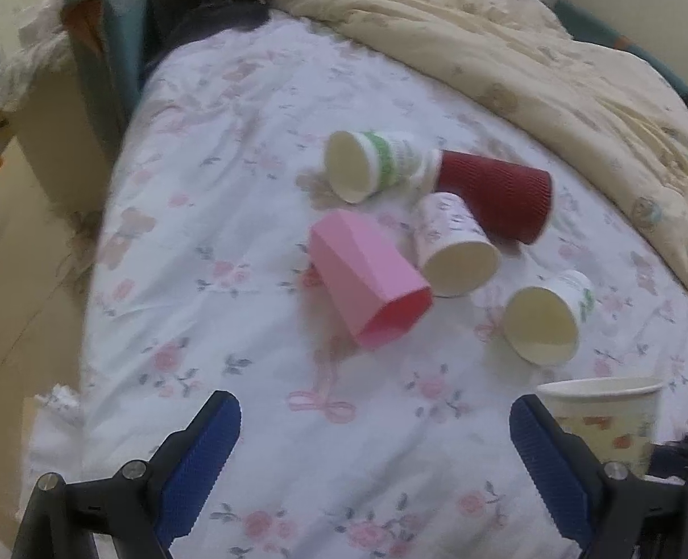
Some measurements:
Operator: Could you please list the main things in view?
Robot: Several cups, a floral sheet, a quilt, gripper fingers
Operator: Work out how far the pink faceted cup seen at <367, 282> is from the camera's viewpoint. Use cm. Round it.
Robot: 23 cm
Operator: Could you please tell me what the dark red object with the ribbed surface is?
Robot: A cup
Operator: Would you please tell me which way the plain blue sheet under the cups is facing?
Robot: The sheet under the cups isn't plain blue; it is white with a floral print.
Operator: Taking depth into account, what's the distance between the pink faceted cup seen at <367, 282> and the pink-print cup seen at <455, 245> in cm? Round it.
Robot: 8 cm
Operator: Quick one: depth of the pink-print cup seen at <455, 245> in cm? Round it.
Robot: 25 cm
